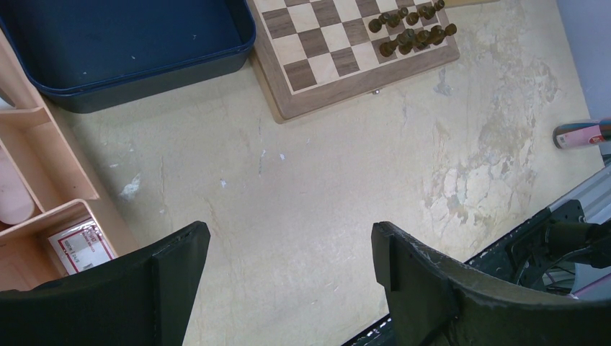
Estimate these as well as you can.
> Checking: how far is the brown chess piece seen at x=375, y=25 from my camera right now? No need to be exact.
37 centimeters
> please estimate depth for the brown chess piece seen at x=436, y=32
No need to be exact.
38 centimeters
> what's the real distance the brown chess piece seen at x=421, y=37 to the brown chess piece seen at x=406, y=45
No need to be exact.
2 centimeters
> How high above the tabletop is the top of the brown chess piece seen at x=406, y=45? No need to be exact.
5 centimeters
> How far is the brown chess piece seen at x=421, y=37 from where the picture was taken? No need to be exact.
38 centimeters
